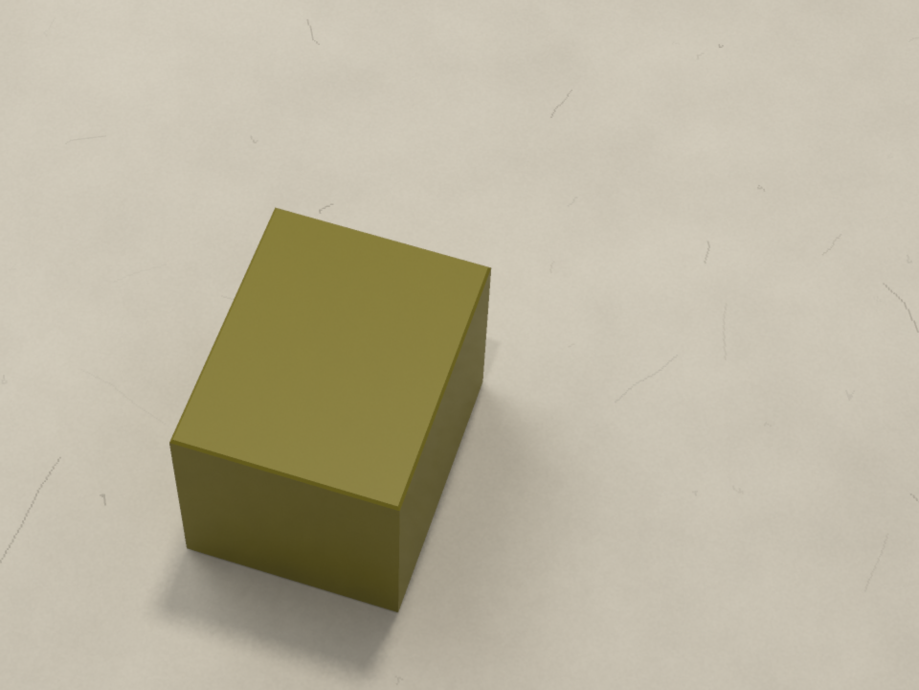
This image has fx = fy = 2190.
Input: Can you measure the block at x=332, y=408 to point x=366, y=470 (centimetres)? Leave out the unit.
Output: 1.5
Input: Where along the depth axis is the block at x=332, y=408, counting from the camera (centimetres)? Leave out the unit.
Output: 41.7
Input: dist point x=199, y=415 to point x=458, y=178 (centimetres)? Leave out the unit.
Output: 11.3
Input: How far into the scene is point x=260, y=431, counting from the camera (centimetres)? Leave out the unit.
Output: 41.4
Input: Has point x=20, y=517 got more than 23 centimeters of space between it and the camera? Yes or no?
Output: Yes
